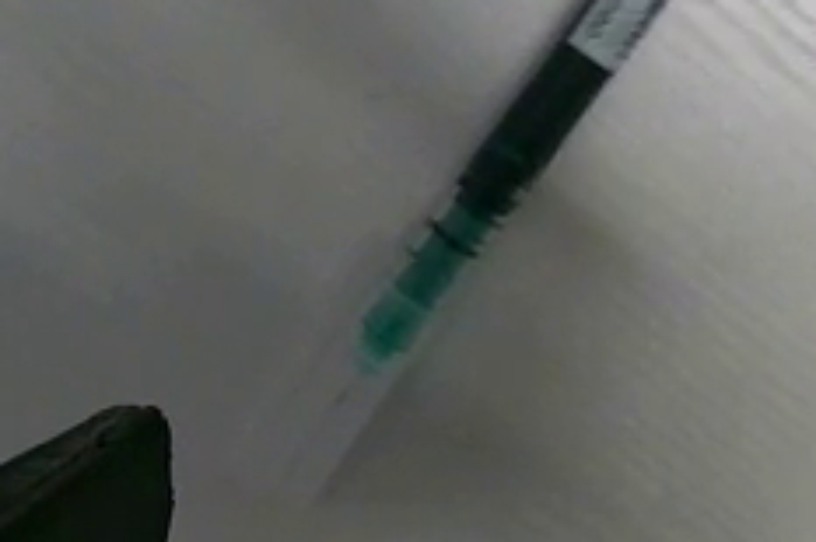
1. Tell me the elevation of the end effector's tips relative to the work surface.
I'd estimate 65mm.
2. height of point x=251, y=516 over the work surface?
It's 0mm up.
